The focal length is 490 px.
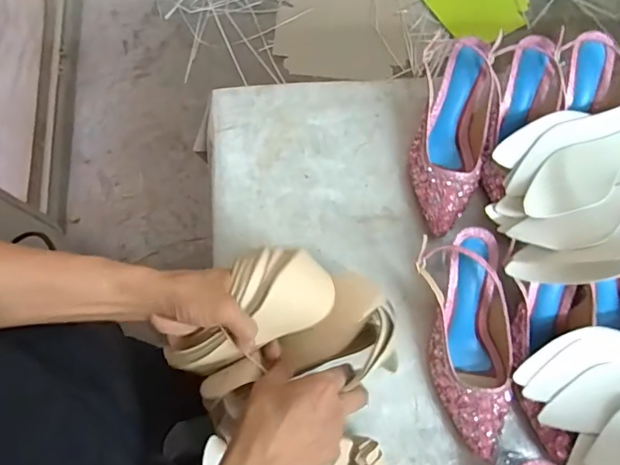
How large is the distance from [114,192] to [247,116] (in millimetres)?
842

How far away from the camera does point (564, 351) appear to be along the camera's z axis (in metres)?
0.51

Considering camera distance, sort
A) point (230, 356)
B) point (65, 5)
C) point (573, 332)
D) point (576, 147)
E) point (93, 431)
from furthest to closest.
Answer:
1. point (65, 5)
2. point (576, 147)
3. point (573, 332)
4. point (230, 356)
5. point (93, 431)

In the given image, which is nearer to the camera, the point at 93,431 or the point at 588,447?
the point at 93,431

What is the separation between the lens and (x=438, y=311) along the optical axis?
54.2 centimetres

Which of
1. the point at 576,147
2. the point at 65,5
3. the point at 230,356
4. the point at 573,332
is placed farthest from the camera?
the point at 65,5

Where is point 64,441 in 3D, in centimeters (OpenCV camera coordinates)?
(-14.8, 12.6, 29.5)

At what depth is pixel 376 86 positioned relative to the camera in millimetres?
654

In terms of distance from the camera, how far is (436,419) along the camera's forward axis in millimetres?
548

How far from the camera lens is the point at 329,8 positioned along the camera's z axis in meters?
1.48

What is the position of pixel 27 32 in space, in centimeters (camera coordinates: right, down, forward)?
(-81.9, -58.1, 142.1)

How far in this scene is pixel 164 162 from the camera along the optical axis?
1.37 m

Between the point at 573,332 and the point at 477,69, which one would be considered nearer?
the point at 573,332

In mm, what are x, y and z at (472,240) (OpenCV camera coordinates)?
(176, 8, 533)

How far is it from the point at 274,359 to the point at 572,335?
12.28 inches

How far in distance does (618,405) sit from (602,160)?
0.870 feet

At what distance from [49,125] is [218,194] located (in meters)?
1.03

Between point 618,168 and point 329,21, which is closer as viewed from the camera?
point 618,168

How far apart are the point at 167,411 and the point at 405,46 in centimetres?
124.4

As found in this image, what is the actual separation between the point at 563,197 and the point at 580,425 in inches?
9.30

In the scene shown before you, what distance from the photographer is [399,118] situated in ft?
2.08

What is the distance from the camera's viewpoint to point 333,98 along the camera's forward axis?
646mm

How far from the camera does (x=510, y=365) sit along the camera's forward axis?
530mm
